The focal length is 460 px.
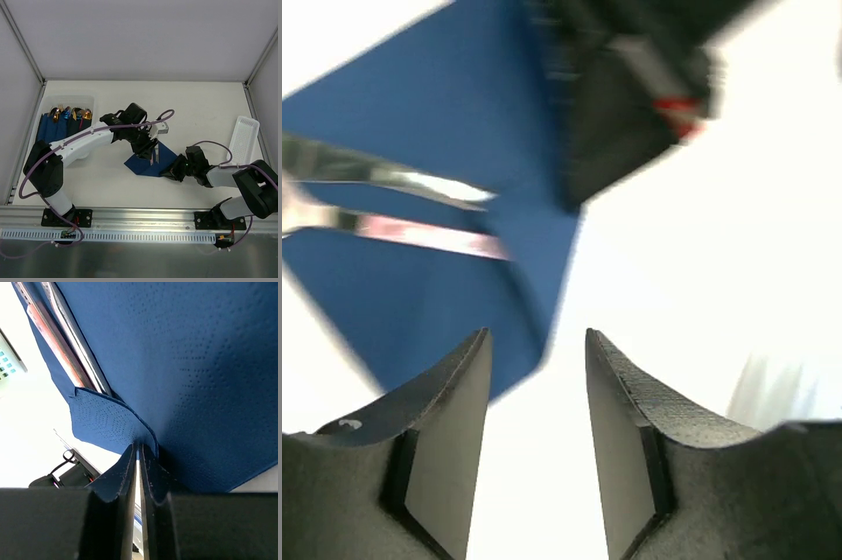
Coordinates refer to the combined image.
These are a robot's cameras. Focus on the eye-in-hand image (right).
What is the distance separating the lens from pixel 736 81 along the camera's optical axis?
300 millimetres

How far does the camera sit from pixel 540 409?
0.293 m

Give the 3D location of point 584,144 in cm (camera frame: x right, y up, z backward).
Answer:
(1.0, 6.9, -23.3)

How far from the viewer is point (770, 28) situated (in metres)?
0.302

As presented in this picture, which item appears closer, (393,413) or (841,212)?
(393,413)

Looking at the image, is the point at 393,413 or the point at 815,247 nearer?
the point at 393,413

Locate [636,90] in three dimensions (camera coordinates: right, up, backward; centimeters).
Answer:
(3.2, 8.4, -20.4)

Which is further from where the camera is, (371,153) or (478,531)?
(478,531)

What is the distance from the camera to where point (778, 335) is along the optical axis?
34.2cm

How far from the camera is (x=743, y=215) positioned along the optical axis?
1.046ft

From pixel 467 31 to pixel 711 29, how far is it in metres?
0.128

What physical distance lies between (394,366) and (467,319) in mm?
50

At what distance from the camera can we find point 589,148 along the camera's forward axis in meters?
0.233

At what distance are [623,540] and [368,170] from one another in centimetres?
21.8

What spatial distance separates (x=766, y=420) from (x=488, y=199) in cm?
26.9

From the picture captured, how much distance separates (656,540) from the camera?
6.4 centimetres

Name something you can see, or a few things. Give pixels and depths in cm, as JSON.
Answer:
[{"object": "napkin", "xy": [447, 140], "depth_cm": 24.6}, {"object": "utensils", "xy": [350, 220], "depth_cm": 23.3}]

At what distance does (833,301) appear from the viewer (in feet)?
1.151
